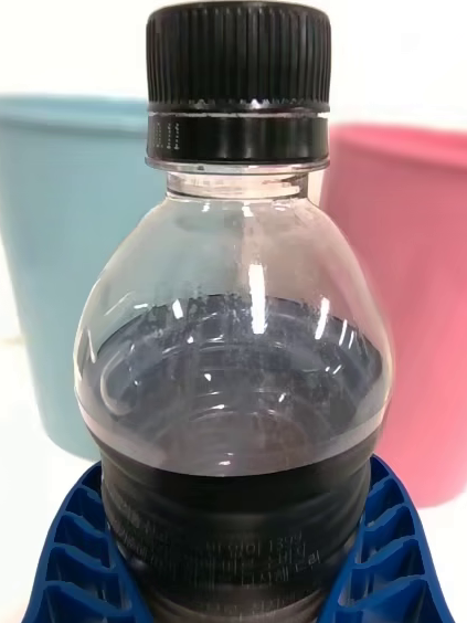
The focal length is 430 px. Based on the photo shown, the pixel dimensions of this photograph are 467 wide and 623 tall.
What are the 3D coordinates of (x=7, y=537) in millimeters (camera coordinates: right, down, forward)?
(-134, 133, 254)

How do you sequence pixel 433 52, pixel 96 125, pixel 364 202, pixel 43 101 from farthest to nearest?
pixel 433 52, pixel 43 101, pixel 364 202, pixel 96 125

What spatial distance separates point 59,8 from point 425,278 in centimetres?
30.5

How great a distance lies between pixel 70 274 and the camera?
0.762 feet

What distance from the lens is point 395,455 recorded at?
263mm

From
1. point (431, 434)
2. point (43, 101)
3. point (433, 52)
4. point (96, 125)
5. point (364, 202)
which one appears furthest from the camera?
point (433, 52)

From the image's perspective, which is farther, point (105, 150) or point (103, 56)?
point (103, 56)

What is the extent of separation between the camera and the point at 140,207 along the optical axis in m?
0.213

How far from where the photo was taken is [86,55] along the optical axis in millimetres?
320

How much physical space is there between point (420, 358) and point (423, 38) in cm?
27.7

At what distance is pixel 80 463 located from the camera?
30.7 centimetres

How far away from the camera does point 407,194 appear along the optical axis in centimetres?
19.6

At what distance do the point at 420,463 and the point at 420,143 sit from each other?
0.222m

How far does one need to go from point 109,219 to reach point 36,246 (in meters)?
0.047

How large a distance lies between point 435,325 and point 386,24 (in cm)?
26.2

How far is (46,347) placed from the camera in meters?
0.267

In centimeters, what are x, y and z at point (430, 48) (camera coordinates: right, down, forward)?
(16.0, -21.4, 35.0)

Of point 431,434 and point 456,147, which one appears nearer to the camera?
point 431,434

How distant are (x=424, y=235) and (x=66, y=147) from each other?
6.59 inches

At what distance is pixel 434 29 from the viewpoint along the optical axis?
344 millimetres

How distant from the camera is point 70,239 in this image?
0.725ft

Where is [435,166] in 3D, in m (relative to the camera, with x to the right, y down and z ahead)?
(0.086, -0.062, 0.184)

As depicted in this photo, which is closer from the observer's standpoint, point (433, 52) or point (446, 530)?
point (446, 530)
